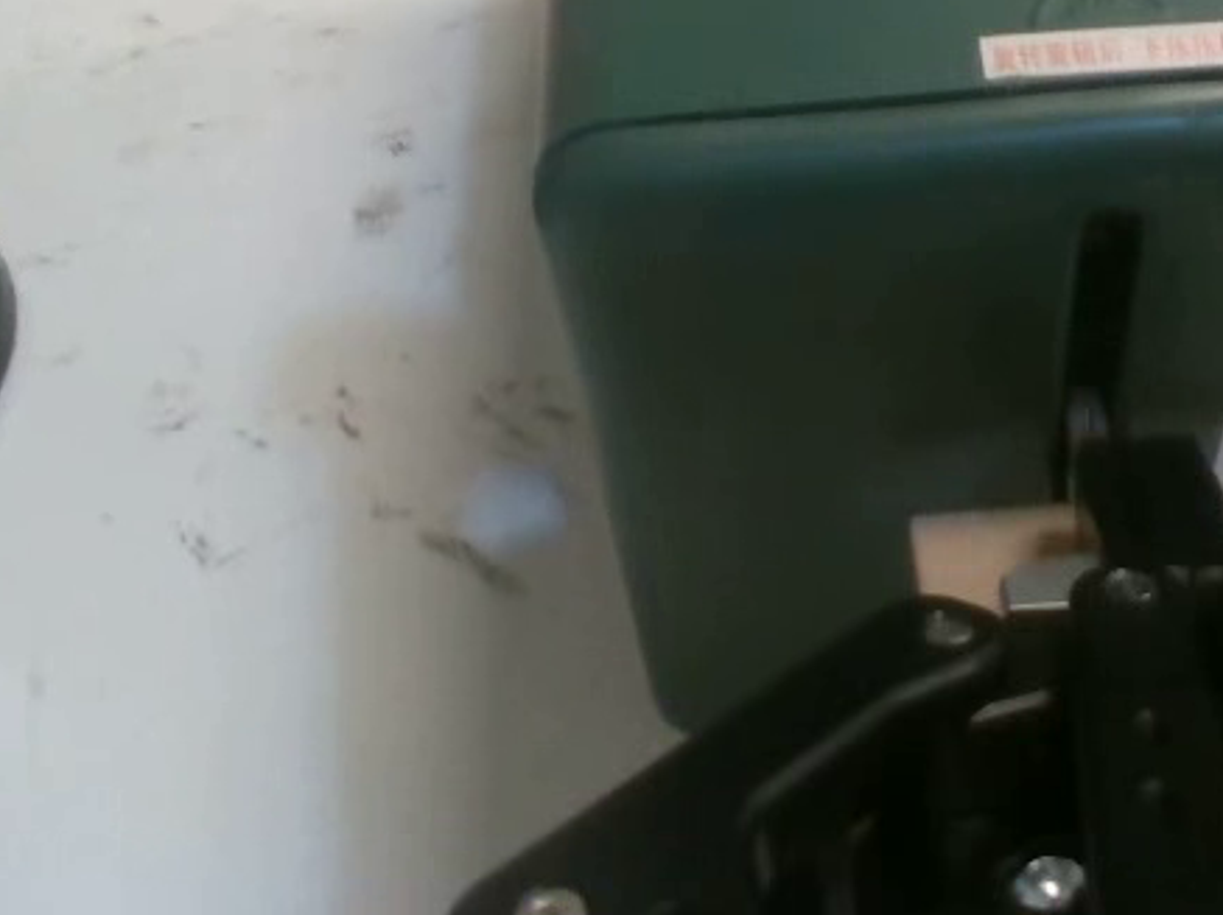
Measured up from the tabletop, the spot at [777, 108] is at 6.2 in.
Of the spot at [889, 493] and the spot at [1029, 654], the spot at [1029, 654] is higher.
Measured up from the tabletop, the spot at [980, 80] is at 6.3 in.
